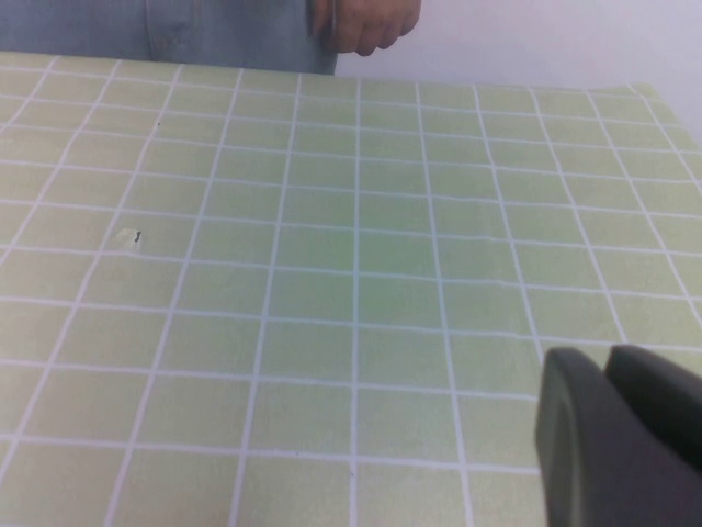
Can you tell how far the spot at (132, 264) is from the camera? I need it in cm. 43.2
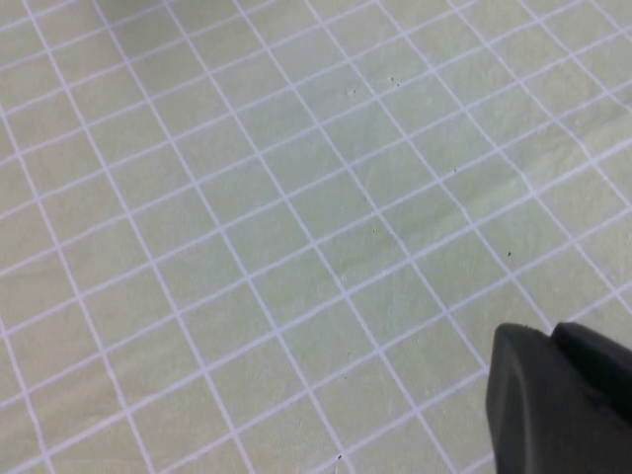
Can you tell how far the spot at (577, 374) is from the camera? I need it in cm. 9.1
